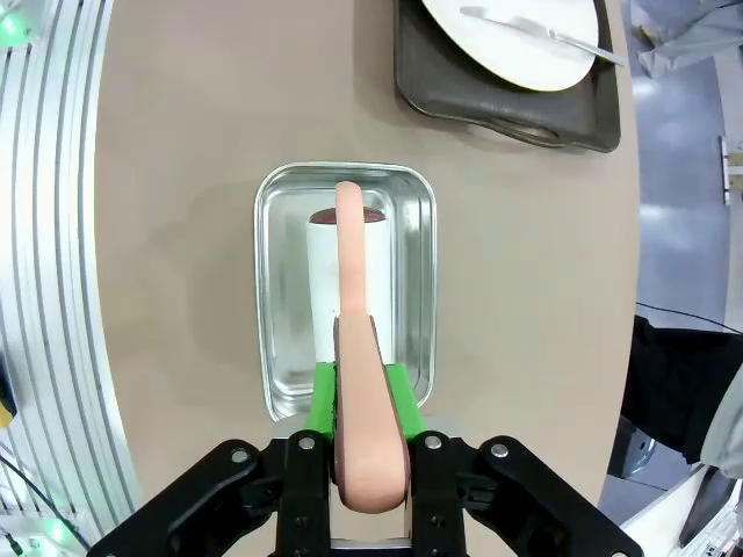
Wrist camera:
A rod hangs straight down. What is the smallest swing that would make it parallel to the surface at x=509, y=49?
82°
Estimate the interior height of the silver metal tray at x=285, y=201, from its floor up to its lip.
5.6 cm
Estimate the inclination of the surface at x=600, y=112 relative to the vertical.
46°
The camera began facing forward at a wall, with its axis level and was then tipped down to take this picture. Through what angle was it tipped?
68°
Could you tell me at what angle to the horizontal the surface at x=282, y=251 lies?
2°
